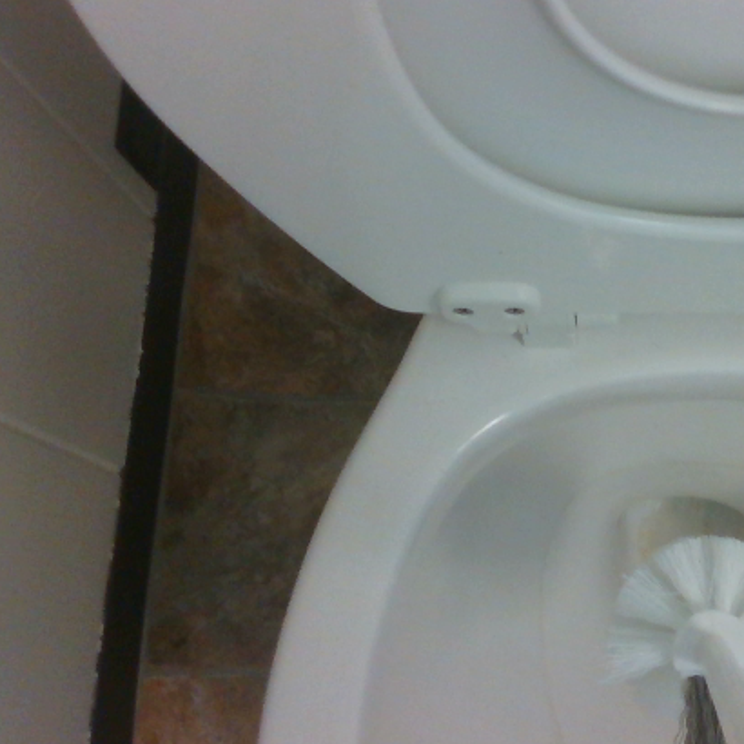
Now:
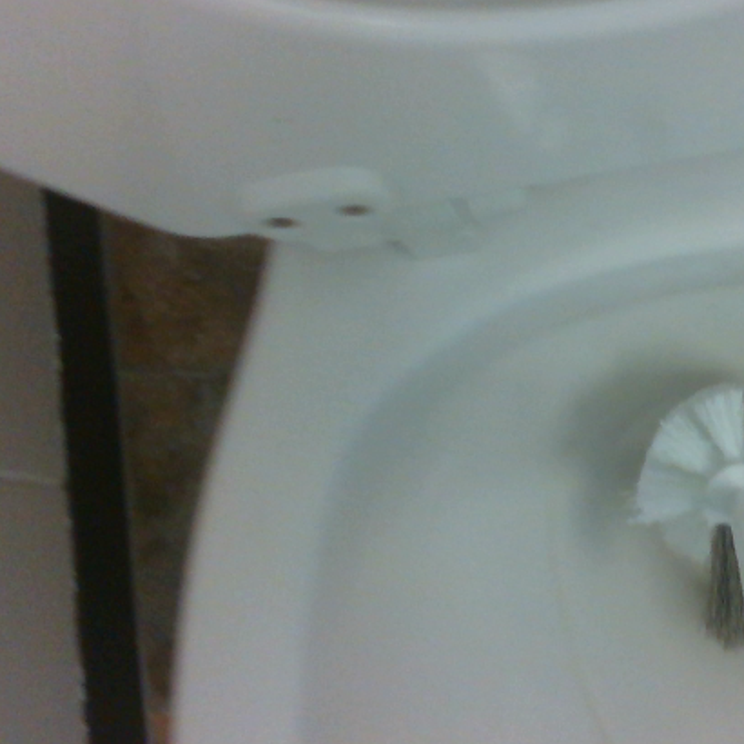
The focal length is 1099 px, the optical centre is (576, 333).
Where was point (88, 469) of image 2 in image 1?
[138, 463]
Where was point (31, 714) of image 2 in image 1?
[66, 660]
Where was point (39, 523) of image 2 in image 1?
[94, 502]
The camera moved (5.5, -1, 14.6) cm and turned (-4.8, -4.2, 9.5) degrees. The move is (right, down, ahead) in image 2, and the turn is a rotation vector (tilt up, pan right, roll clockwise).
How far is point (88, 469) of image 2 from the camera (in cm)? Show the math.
Match in image 1: (138, 463)
Lens distortion: small
With the camera's turn undone = (138, 463) rotated by (4.8, 4.2, -9.5) degrees = (251, 430)
Disparity in x = 251 - 88 = 163 px
Pixels from centre = 251 - 576 = -325 px
Depth = (focal length * move right - pixels from centre * move ahead) / disparity = (1099 * 5.5 - (-325) * 14.6) / 163 = (6044.5 - (-4745)) / 163 = 10789.5 / 163 = 66.2 cm
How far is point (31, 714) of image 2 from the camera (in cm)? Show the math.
Match in image 1: (66, 660)
Lens distortion: small
With the camera's turn undone = (66, 660) rotated by (4.8, 4.2, -9.5) degrees = (221, 623)
Disparity in x = 221 - 31 = 190 px
Pixels from centre = 221 - 576 = -355 px
Depth = (focal length * move right - pixels from centre * move ahead) / disparity = (1099 * 5.5 - (-355) * 14.6) / 190 = (6044.5 - (-5183)) / 190 = 11227.5 / 190 = 59.1 cm
